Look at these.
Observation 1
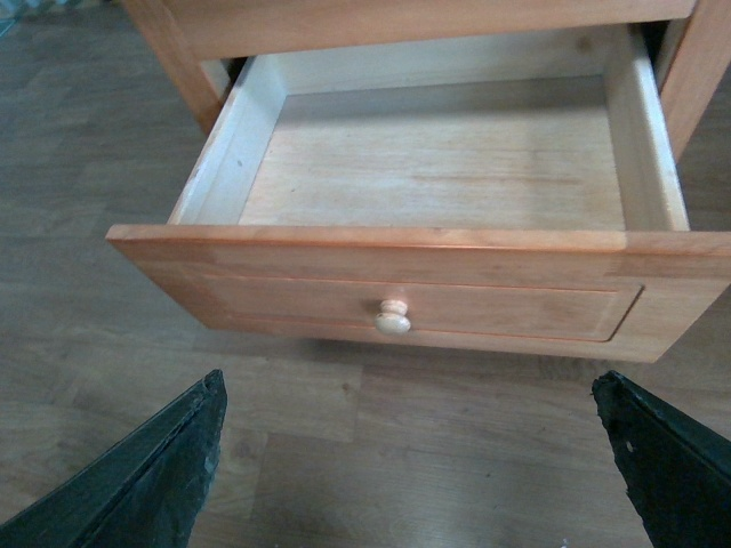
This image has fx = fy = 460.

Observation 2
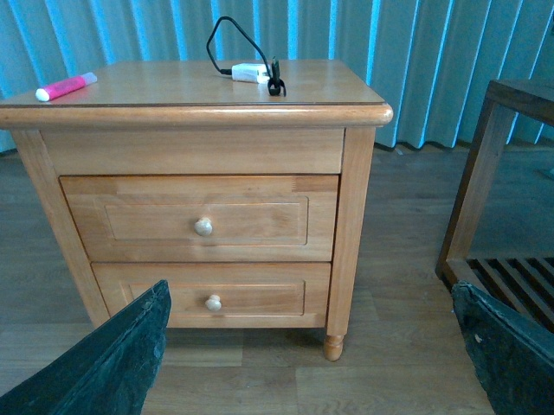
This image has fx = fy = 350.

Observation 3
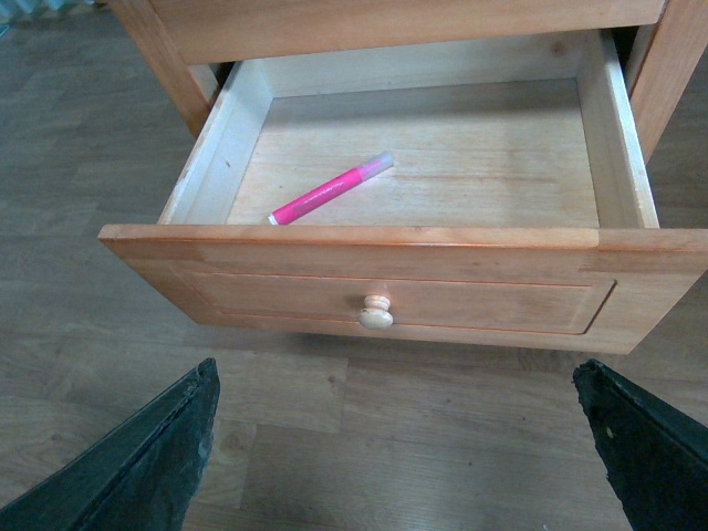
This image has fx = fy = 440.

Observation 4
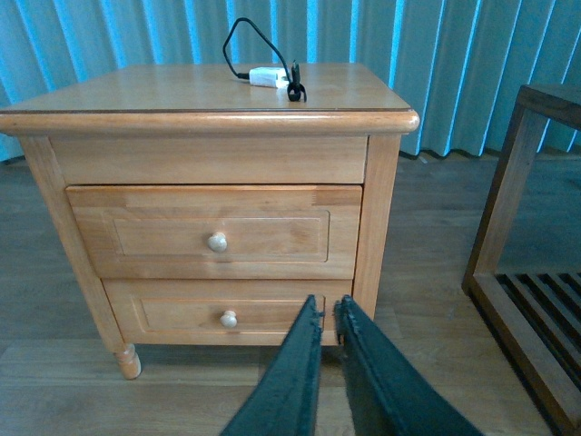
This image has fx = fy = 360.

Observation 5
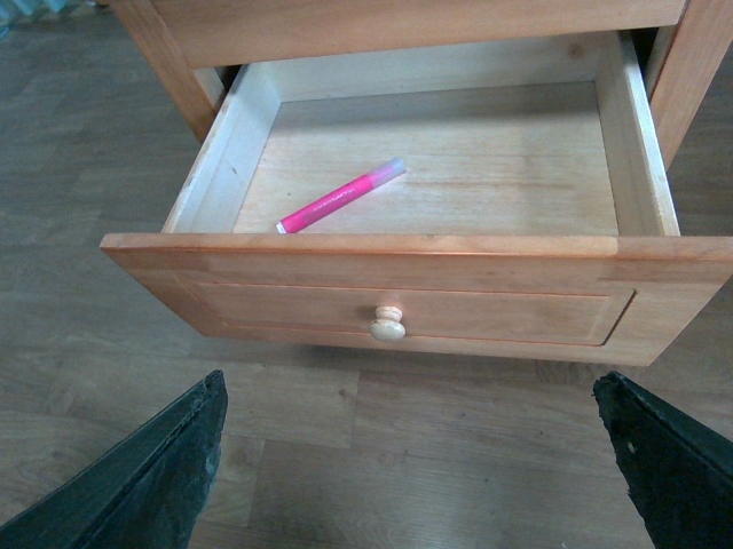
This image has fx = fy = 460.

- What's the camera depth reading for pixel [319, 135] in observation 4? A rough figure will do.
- From the lens, pixel [319, 135] in observation 4 is about 0.42 m away.
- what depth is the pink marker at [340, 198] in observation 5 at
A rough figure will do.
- The pink marker at [340, 198] in observation 5 appears at a camera distance of 0.42 m.
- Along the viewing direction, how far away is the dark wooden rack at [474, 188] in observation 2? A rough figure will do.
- Looking through the camera, the dark wooden rack at [474, 188] in observation 2 is about 0.73 m away.
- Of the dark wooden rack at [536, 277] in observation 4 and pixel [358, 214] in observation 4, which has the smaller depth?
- Looking at the dark wooden rack at [536, 277] in observation 4 and pixel [358, 214] in observation 4, what sits nearer the lens is pixel [358, 214] in observation 4.
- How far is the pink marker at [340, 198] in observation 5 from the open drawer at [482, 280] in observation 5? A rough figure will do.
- In the real scene, the pink marker at [340, 198] in observation 5 and the open drawer at [482, 280] in observation 5 are separated by 0.19 m, point to point.
